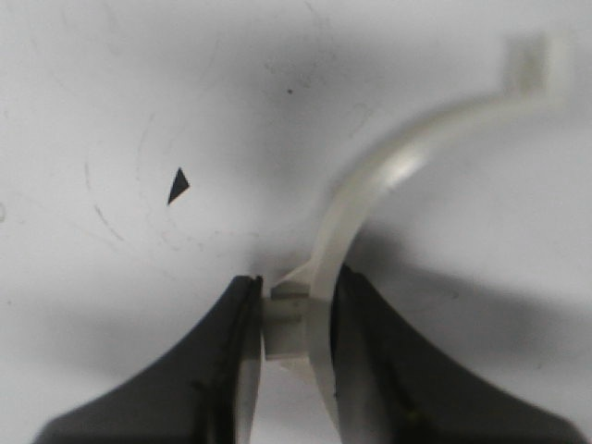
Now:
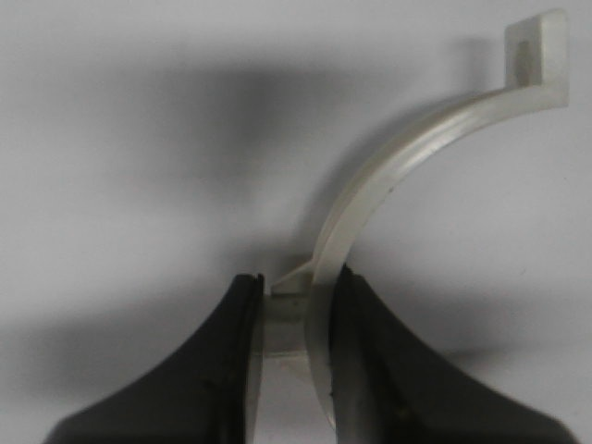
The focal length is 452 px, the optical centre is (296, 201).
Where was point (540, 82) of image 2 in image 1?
moved
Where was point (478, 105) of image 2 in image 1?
moved
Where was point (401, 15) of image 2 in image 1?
out of view
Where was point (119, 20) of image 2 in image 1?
out of view
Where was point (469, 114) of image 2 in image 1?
moved
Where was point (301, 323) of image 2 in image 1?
moved
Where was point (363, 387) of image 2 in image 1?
on the gripper
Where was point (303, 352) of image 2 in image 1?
moved
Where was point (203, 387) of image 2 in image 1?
on the gripper
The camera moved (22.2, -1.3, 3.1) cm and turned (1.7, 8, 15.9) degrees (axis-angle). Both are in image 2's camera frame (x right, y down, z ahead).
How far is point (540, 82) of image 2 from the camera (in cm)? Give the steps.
In image 1: it moved, so can't triangulate
Estimated depth ≈ 10.9 cm
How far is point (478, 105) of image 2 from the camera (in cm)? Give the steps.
In image 1: it moved, so can't triangulate
Estimated depth ≈ 11.1 cm
